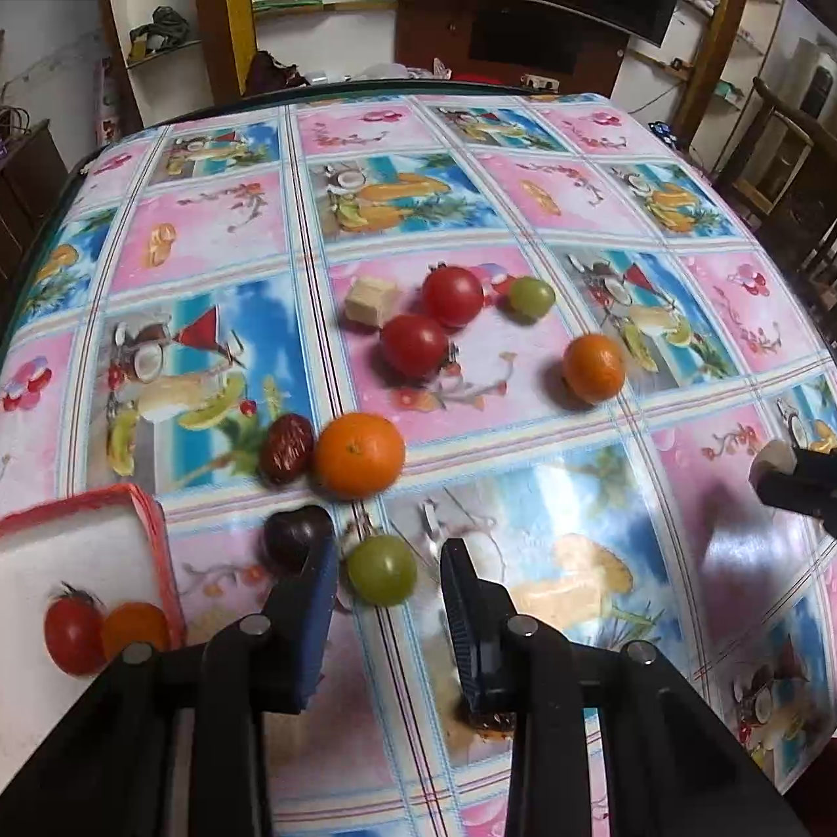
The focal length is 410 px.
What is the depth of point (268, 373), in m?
0.19
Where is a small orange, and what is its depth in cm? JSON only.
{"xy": [135, 627], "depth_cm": 10.9}
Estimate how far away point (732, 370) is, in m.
0.21
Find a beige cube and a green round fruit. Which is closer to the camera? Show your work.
Beige cube: at (371, 300), depth: about 17.9 cm
Green round fruit: at (382, 569), depth: about 13.6 cm
Depths: 13.6 < 17.9
Answer: green round fruit
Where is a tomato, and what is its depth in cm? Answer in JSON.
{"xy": [74, 635], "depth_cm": 10.6}
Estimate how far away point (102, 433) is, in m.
0.17
